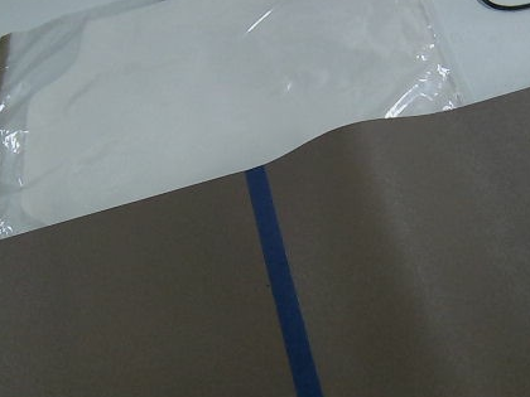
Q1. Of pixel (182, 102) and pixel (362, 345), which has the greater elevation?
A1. Pixel (362, 345)

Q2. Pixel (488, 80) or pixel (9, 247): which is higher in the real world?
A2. Pixel (9, 247)

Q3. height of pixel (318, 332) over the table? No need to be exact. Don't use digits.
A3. One hundred six millimetres

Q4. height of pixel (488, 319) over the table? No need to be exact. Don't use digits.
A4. One hundred six millimetres

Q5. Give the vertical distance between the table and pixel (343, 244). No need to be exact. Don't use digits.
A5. One hundred six millimetres

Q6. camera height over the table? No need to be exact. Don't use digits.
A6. Three hundred forty-one millimetres

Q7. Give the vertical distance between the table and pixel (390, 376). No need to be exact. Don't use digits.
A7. One hundred six millimetres

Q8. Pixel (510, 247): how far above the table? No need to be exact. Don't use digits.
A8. One hundred six millimetres

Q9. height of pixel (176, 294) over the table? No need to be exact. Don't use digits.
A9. One hundred five millimetres

